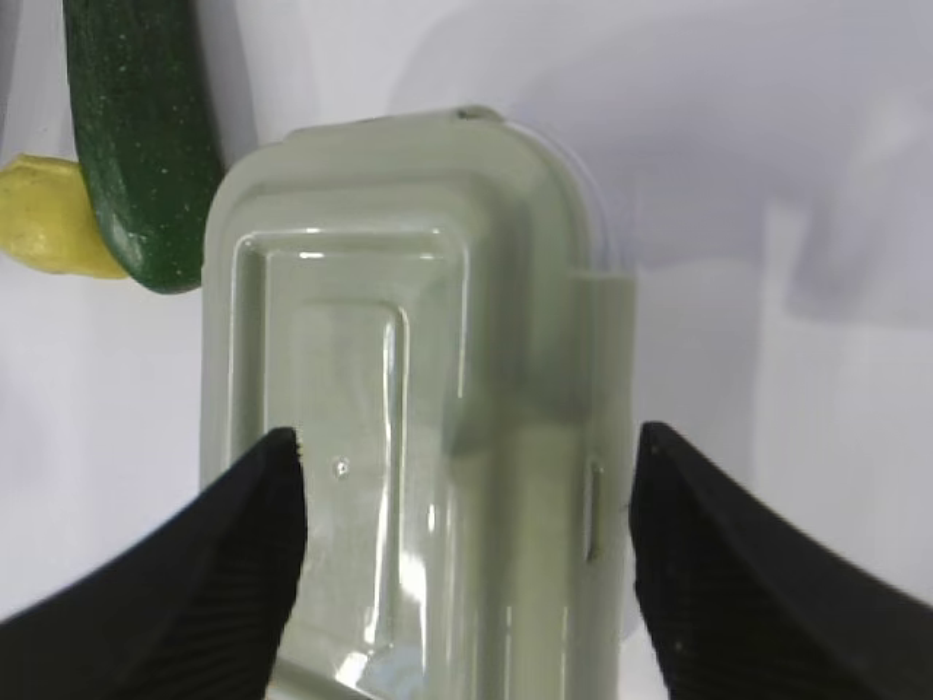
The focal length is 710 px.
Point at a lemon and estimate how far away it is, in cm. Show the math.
Position in the image: (50, 232)
Edge pixels: (63, 161), (63, 273)
Size in the image = 273 - 161 = 112 px
Real size ≈ 4.0 cm
Distance from the camera = focal length × real size / size in the image = 710 × 4.0 / 112 = 25.4 cm
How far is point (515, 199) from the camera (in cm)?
12.4
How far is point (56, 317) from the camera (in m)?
0.328
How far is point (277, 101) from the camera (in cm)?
24.4
